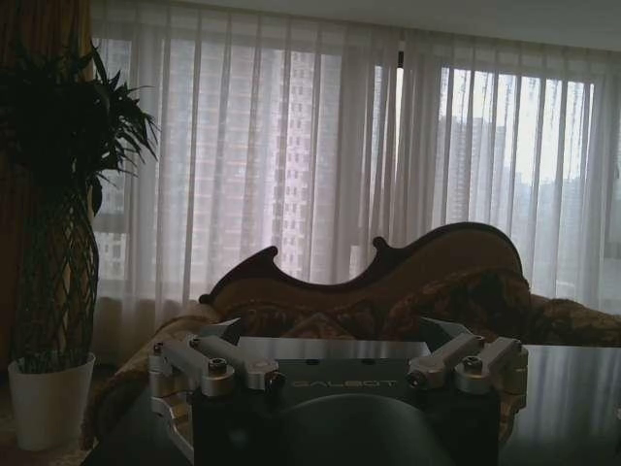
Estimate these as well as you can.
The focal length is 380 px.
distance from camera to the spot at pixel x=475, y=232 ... 7 feet
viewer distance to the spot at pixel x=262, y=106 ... 8 feet
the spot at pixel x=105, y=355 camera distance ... 8 feet
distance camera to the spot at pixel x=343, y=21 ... 8 feet
